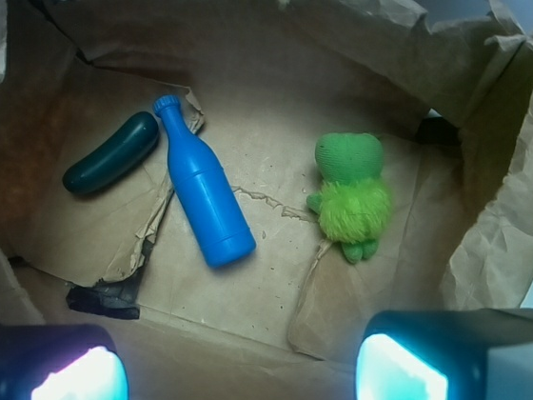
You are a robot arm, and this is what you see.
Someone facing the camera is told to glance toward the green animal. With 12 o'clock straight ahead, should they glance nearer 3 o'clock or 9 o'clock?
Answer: 9 o'clock
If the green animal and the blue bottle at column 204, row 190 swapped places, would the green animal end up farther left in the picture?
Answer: Yes
